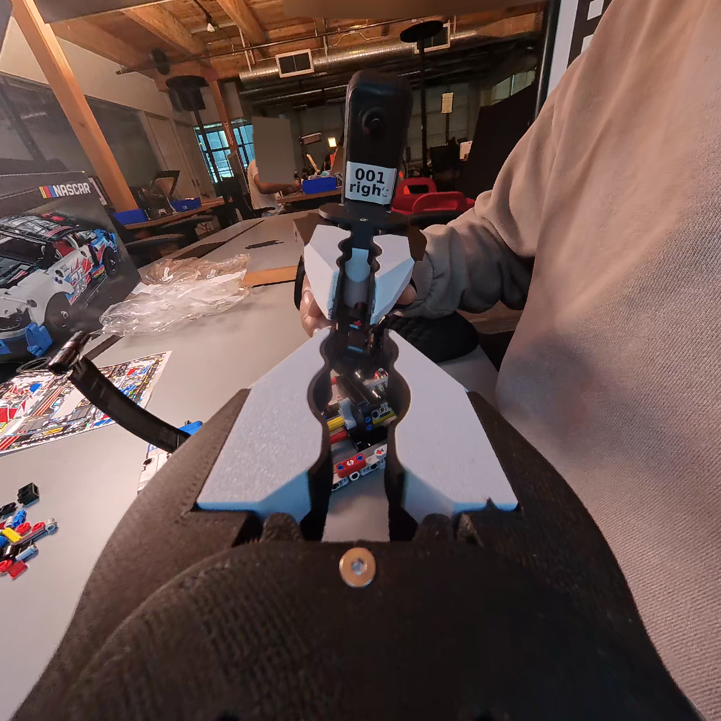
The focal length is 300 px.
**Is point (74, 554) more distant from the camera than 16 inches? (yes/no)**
No.

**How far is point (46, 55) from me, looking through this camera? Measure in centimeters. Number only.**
282.6

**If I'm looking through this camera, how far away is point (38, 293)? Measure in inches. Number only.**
18.8

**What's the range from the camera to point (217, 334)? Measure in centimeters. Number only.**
50.5

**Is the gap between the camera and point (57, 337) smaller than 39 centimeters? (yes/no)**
No.

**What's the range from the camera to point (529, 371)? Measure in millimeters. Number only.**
215

